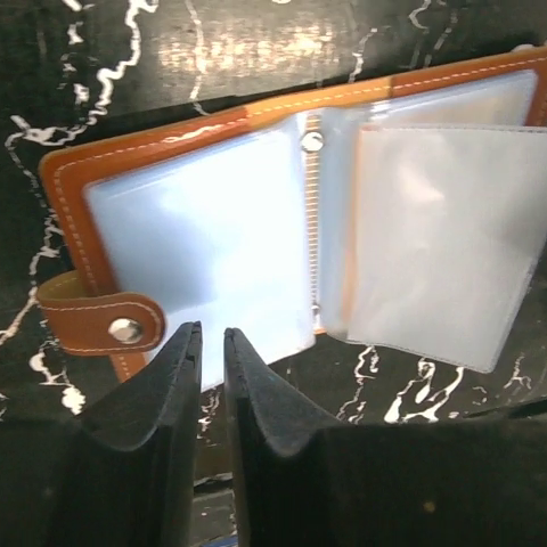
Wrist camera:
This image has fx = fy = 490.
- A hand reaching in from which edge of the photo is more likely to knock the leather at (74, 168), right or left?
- left
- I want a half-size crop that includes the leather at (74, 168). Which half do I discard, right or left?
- right
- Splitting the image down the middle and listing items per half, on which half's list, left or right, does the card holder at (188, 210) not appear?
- right
